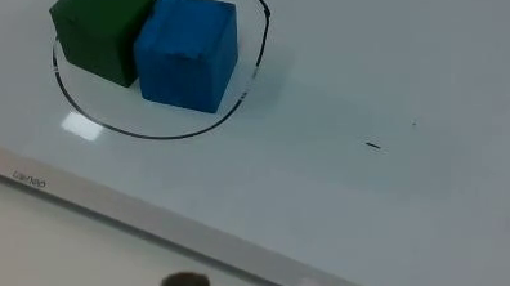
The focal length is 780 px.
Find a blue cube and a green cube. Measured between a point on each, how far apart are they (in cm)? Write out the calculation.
Blue cube: pixel (186, 54), depth ~ 44.9 cm
Green cube: pixel (99, 16), depth ~ 47.3 cm
Offset across the image ~ 5.9 cm
Depth offset = 47.3 - 44.9 = 2.4 cm
Straight-line distance = sqrt(offset across the image**2 + depth offset**2) = sqrt(5.9**2 + 2.4**2) = 6.4 cm
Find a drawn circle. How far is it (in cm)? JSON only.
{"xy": [117, 107], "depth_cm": 49.1}
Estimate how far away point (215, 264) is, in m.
0.424
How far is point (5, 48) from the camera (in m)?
0.529
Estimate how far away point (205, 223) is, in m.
0.436
